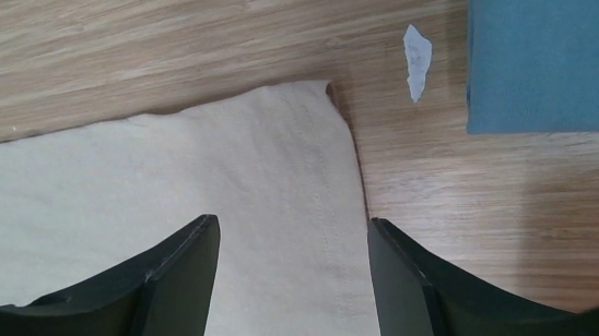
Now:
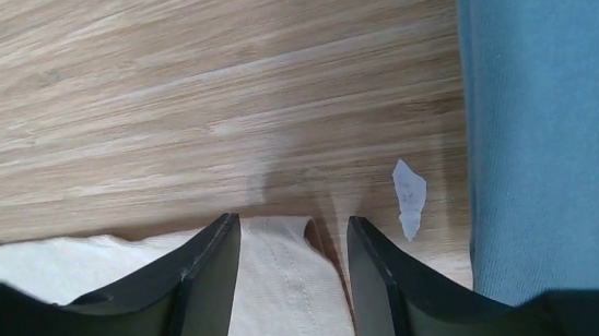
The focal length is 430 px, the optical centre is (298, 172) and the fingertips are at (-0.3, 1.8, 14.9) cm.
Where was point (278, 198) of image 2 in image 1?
[303, 68]
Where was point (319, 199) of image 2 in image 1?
[339, 66]
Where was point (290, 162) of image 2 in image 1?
[315, 32]
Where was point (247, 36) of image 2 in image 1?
out of view
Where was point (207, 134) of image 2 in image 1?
[243, 11]
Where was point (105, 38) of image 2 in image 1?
out of view
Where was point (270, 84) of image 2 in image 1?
out of view
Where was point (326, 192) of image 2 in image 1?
[345, 60]
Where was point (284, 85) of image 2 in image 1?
out of view
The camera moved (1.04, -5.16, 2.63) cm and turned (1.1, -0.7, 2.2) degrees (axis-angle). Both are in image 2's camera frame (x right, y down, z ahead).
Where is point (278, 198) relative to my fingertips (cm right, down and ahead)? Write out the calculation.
Match in image 1: (303, 68)
Lens distortion: small
With the camera's turn undone = (303, 68) rotated by (-1.1, 0.7, -2.2) degrees = (304, 76)
Parallax in y = 76 - 198 = -122 px
Pixels from centre = 76 - 172 = -96 px
Depth = (focal length * move down - pixels from centre * move ahead) / parallax = (430 * (-5.16) - (-96) * 2.63) / (-122) = (-2218.8 - (-252.48)) / (-122) = -1966.32 / (-122) = 16.1 cm
Right of the camera = (x - centre x) * depth / focal length = (278 - 298) * 16.1 / 430 = -0.7 cm
Down from the camera = (y - centre y) * depth / focal length = (198 - 172) * 16.1 / 430 = 1.0 cm
Offset = (right, down, depth) - fingertips = (-0.7, 1.0, 16.1) - (-0.3, 1.8, 14.9) = (-0.4, -0.8, 1.2) cm
If I closed now, would that point be between the fingertips? maybe
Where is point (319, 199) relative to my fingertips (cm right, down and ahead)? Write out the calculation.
Match in image 1: (339, 66)
Lens distortion: small
With the camera's turn undone = (339, 66) rotated by (-1.1, 0.7, -2.2) degrees = (340, 73)
Parallax in y = 73 - 199 = -126 px
Pixels from centre = 73 - 172 = -99 px
Depth = (focal length * move down - pixels from centre * move ahead) / parallax = (430 * (-5.16) - (-99) * 2.63) / (-126) = (-2218.8 - (-260.37)) / (-126) = -1958.43 / (-126) = 15.5 cm
Right of the camera = (x - centre x) * depth / focal length = (319 - 298) * 15.5 / 430 = 0.8 cm
Down from the camera = (y - centre y) * depth / focal length = (199 - 172) * 15.5 / 430 = 1.0 cm
Offset = (right, down, depth) - fingertips = (0.8, 1.0, 15.5) - (-0.3, 1.8, 14.9) = (1.1, -0.8, 0.6) cm
If I closed now, would that point be between the fingertips? maybe
